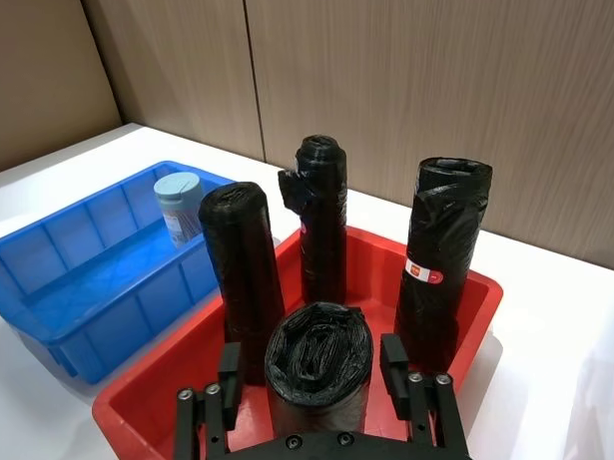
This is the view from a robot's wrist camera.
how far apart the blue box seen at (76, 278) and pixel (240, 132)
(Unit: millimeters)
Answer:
332 mm
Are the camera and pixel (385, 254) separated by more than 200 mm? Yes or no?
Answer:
yes
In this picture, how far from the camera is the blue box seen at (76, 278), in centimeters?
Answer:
42.3 cm
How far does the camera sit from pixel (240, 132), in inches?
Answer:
25.0 in
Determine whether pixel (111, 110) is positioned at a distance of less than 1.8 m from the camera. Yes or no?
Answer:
yes
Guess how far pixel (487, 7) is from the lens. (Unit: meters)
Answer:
0.351 m
